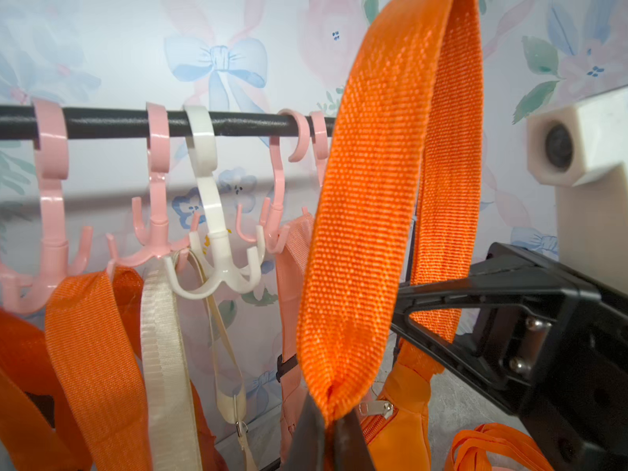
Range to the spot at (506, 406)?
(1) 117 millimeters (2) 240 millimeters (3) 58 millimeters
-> (1) 117 millimeters
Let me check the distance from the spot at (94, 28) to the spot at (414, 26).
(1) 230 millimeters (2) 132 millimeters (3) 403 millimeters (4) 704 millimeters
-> (3) 403 millimeters
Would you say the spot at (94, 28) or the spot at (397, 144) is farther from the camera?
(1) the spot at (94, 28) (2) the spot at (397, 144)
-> (1) the spot at (94, 28)
